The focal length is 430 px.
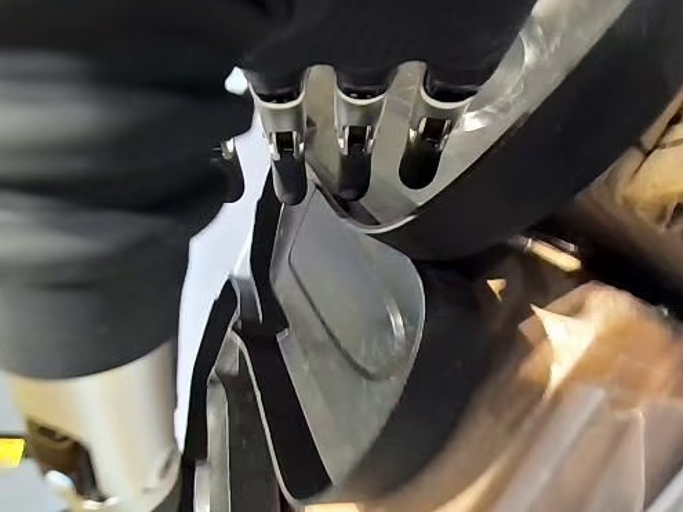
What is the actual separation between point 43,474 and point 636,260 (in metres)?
0.138

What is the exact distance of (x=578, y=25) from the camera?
119 mm

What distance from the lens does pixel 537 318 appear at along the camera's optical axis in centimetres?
12.3

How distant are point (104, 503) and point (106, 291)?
0.040 metres

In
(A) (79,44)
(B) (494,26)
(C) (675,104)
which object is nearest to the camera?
(A) (79,44)

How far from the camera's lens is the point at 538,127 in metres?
0.090

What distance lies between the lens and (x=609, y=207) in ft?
0.355

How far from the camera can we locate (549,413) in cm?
11.4

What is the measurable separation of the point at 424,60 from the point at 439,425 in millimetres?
104

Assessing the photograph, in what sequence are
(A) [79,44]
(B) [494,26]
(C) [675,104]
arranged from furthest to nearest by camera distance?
(C) [675,104] → (B) [494,26] → (A) [79,44]

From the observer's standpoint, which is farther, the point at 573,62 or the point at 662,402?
the point at 662,402

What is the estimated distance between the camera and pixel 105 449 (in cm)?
6.3

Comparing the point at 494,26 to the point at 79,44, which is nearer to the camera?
the point at 79,44

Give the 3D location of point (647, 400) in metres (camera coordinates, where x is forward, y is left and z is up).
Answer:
(0.110, -0.077, -0.036)

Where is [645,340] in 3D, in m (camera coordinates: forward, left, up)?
(0.112, -0.077, -0.021)

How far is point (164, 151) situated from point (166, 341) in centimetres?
2.7

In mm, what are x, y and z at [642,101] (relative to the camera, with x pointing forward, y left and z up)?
(93, -62, 32)

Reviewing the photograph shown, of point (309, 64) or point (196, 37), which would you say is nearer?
point (196, 37)

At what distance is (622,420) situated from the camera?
111 mm

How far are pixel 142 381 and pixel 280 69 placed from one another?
54 mm

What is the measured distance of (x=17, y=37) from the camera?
4.1 cm

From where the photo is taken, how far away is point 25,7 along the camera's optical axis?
0.127 ft

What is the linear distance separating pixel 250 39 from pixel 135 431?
0.057 metres
